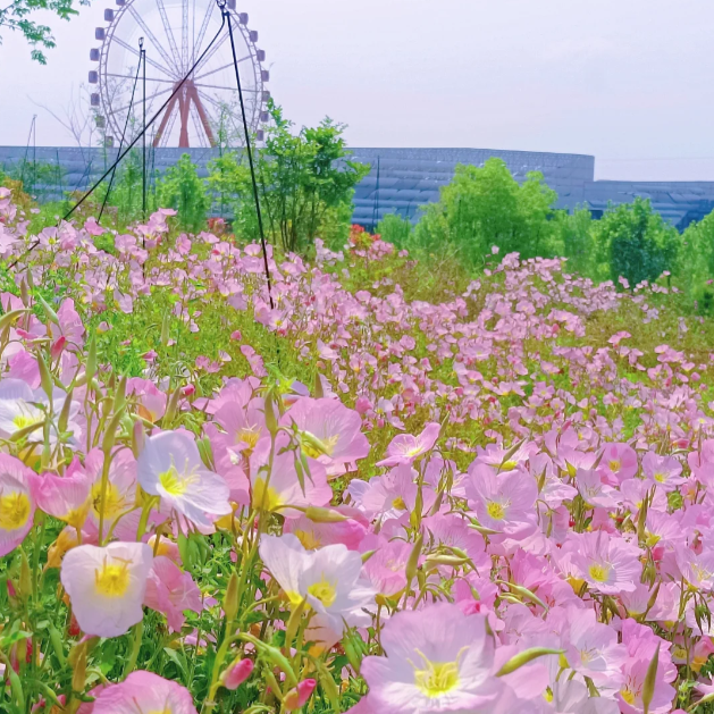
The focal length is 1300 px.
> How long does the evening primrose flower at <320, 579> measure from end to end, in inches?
2.4
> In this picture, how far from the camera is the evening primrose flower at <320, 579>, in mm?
592
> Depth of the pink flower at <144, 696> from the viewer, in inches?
22.8
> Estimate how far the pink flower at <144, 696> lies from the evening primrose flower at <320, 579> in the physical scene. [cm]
9.3
